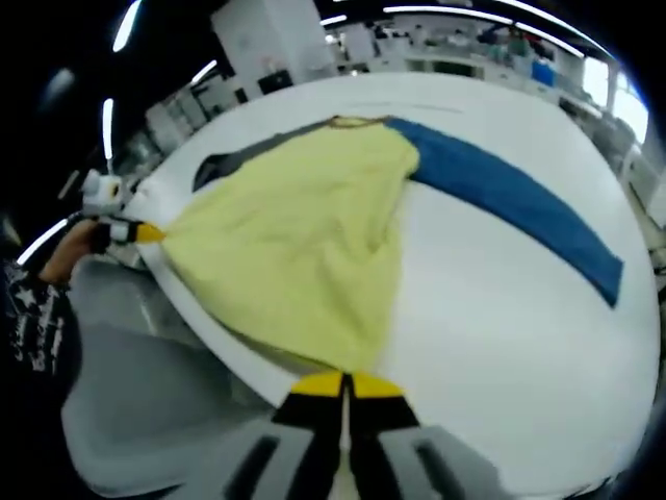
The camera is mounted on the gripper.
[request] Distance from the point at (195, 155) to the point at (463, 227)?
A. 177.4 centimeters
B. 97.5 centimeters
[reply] B. 97.5 centimeters
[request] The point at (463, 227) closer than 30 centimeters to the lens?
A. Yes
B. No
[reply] A. Yes
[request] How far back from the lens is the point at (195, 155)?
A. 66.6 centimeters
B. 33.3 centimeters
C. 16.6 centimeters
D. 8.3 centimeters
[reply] A. 66.6 centimeters
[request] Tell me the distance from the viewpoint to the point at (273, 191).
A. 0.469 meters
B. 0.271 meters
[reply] B. 0.271 meters
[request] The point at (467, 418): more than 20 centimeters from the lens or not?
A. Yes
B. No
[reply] B. No
